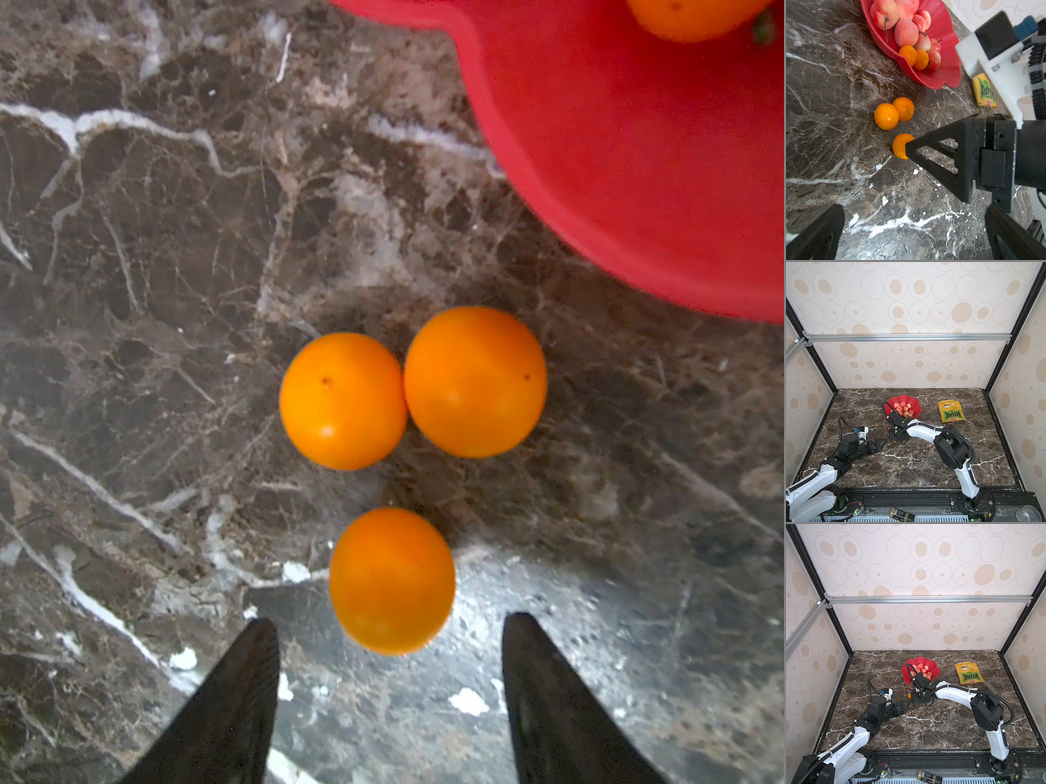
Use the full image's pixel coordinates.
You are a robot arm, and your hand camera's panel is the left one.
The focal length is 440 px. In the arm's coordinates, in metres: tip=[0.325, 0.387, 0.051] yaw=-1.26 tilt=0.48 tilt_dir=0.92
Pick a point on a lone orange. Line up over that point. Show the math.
Lone orange: at (390, 581)
Spot straight below the gripper: (402, 621)
Error right in the picture: about -0.004 m
Error up in the picture: about 0.008 m
Picture right, in the arm's axes = (cos(yaw), sin(yaw)) = (cos(-1.26), sin(-1.26)) = (0.306, -0.952)
Picture up, in the arm's axes = (-sin(yaw), cos(yaw)) = (0.952, 0.306)
Move = error right * picture right + error up * picture up = -0.004 * (0.306, -0.952) + 0.008 * (0.952, 0.306) = (0.006, 0.006) m
Goal = tip + move = (0.325, 0.387) + (0.006, 0.006) = (0.331, 0.393) m
Distance to move = sqrt(0.006^2 + 0.006^2) = 0.008 m
Lined up to begin with (within 0.02 m)? 0.008 < 0.02, so yes
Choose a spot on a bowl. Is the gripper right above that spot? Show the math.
Bowl: at (749, 202)
Spot straight below the gripper: (402, 621)
Error right in the picture: about 0.058 m
Error up in the picture: about 0.080 m
Picture right, in the arm's axes = (cos(yaw), sin(yaw)) = (cos(-1.26), sin(-1.26)) = (0.306, -0.952)
Picture up, in the arm's axes = (-sin(yaw), cos(yaw)) = (0.952, 0.306)
Move = error right * picture right + error up * picture up = 0.058 * (0.306, -0.952) + 0.080 * (0.952, 0.306) = (0.094, -0.031) m
Goal = tip + move = (0.325, 0.387) + (0.094, -0.031) = (0.419, 0.356) m
Distance to move = sqrt(0.094^2 + (-0.031)^2) = 0.099 m
Lined up (within 0.02 m)? 0.099 >= 0.02, so no
